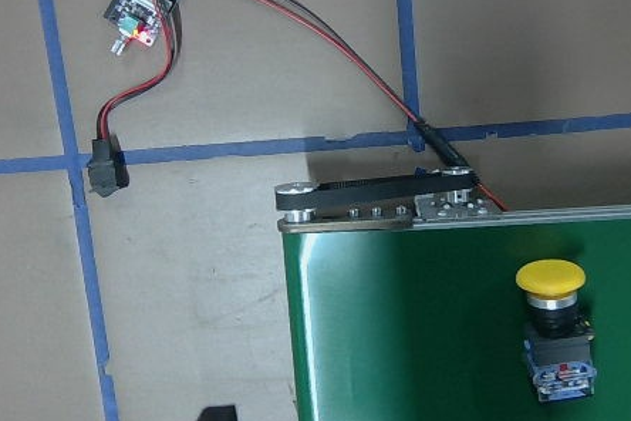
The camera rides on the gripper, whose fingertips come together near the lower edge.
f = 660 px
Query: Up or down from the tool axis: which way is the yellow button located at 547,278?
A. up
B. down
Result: B.
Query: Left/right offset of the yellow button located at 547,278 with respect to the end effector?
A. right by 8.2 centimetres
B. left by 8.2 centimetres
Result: A.
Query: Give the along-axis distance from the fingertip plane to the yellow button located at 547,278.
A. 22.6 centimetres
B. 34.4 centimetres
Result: A.
